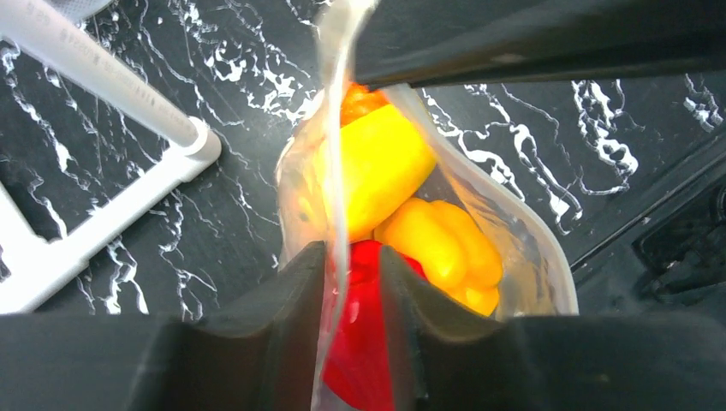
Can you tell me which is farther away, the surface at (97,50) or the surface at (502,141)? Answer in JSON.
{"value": "surface at (502,141)"}
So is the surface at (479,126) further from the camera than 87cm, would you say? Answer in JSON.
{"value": false}
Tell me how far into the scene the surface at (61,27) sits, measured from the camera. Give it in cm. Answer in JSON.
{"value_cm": 17.2}
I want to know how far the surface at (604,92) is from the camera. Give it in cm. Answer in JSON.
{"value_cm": 35.9}
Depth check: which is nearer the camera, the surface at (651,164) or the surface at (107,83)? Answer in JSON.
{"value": "surface at (107,83)"}
